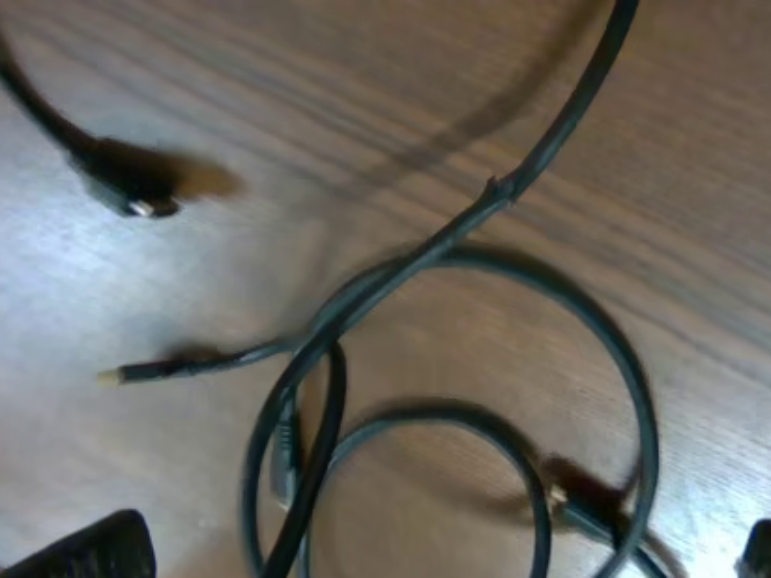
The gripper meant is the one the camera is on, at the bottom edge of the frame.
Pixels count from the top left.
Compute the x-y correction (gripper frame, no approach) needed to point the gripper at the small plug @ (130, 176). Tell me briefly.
Go 12.1 cm left and 3.1 cm up.
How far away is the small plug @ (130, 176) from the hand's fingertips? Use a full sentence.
The straight-line distance between the gripper tips and the small plug @ (130, 176) is 20.1 cm.
